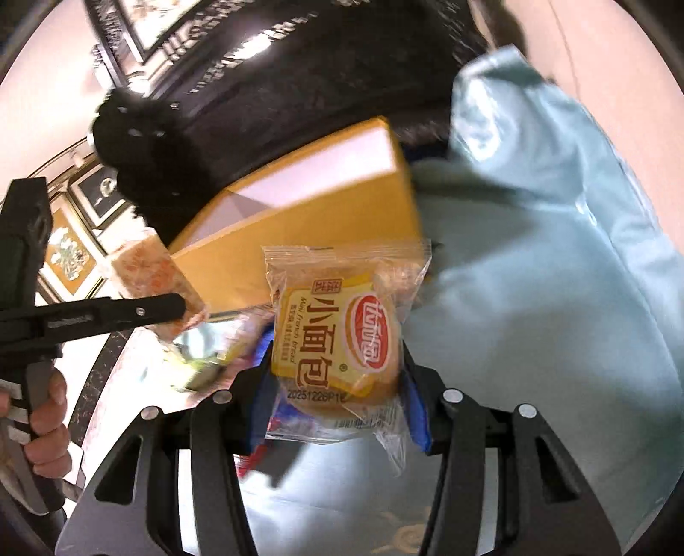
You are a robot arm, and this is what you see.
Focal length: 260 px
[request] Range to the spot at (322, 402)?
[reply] Approx. 8.7 cm
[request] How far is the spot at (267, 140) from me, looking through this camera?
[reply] Approx. 43.6 cm
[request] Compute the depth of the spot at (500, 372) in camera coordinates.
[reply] Approx. 15.3 cm
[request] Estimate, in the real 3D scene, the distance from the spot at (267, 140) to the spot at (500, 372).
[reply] Approx. 50.2 cm
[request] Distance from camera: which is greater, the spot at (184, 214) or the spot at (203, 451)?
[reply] The spot at (184, 214)
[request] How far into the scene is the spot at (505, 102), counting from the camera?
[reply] Approx. 20.2 cm
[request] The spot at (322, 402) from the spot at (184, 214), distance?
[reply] Approx. 58.9 cm
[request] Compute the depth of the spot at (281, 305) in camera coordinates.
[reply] Approx. 10.9 cm
